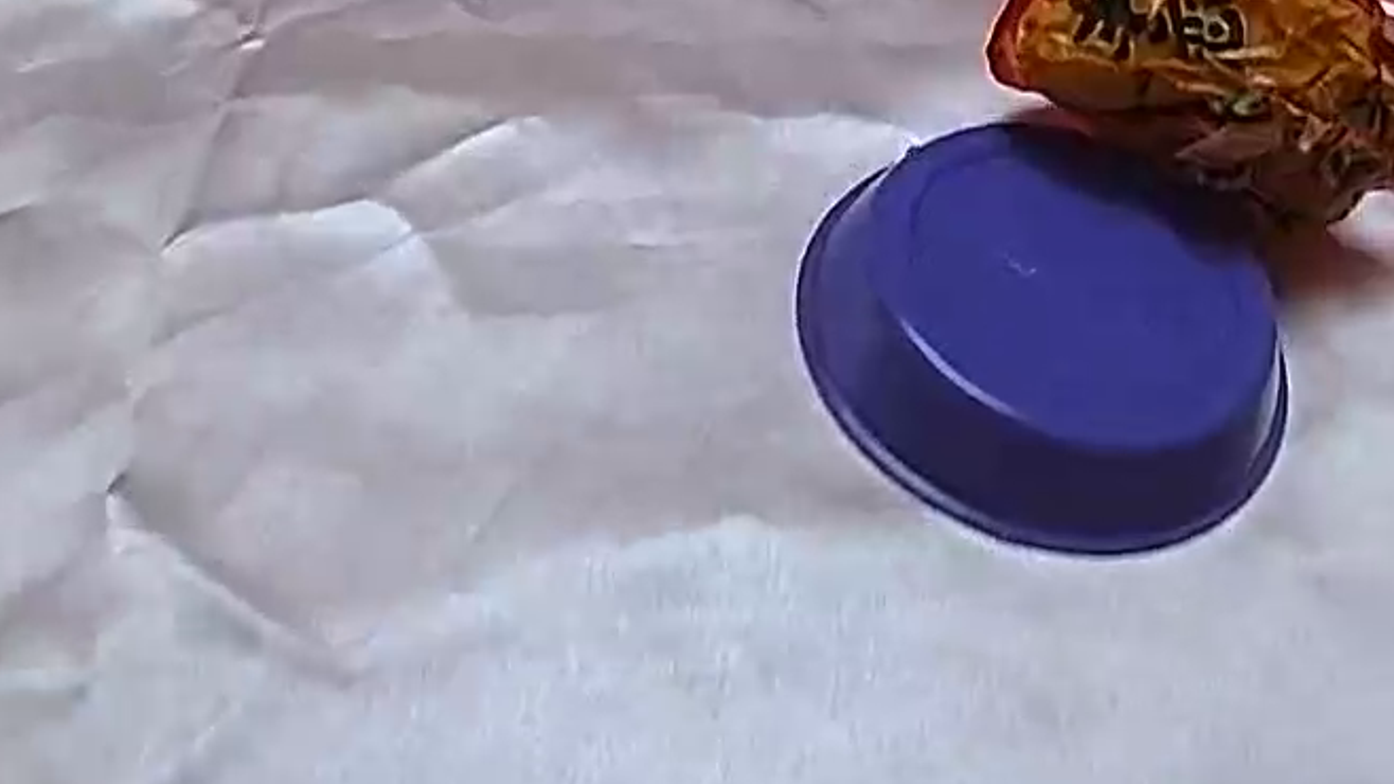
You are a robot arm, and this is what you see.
Turned upside down by a half turn, would the image show the purple bowl at column 1034, row 321 in its left half?
=> Yes.
Where should a highlight box go to cover the purple bowl at column 1034, row 321, left or right?
=> Right.
